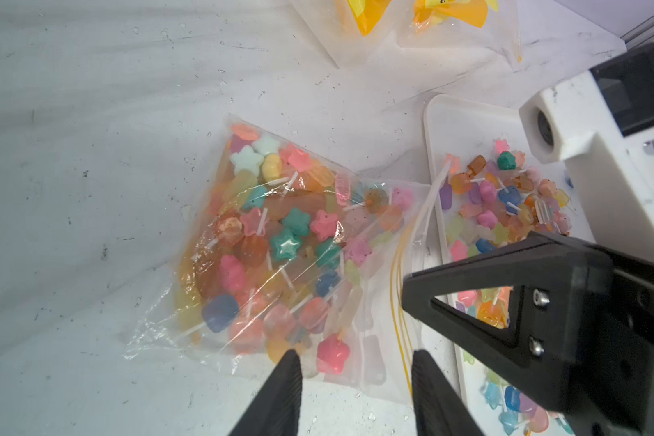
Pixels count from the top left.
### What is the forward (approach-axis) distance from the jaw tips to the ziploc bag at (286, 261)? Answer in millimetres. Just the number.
106

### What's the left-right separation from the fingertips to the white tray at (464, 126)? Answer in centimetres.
12.3 to the right

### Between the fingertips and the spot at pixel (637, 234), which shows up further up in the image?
the spot at pixel (637, 234)

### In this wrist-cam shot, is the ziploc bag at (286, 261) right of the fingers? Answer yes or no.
no

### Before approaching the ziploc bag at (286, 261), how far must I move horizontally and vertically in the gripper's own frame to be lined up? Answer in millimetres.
56 to the left and 38 down

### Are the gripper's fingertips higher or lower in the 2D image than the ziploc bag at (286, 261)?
lower

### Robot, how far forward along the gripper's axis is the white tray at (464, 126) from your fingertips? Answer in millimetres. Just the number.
277

